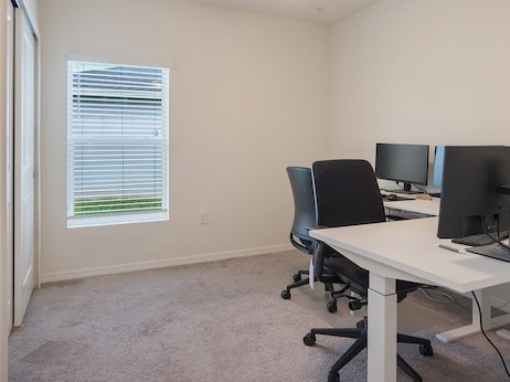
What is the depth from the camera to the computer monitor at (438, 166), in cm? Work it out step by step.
Edges: (440, 145), (437, 188)
Real size parallel to the image plane ≈ 35.1 cm
Apparent size = √((440 - 437)² + (188 - 145)²) = 43 px
Focal length ≈ 360 px
Depth = focal length · real size / apparent size = 360 · 35.1 / 43 = 293.9 cm
